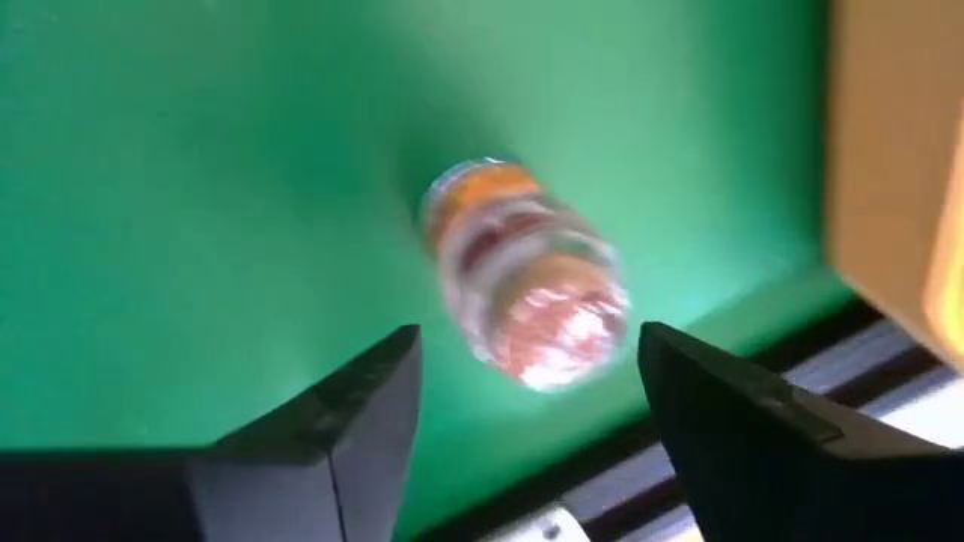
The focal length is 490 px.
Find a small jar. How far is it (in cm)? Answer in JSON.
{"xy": [524, 276], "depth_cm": 10.5}
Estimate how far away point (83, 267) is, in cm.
13.1
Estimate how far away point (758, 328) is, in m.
0.212
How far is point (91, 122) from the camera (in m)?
0.116
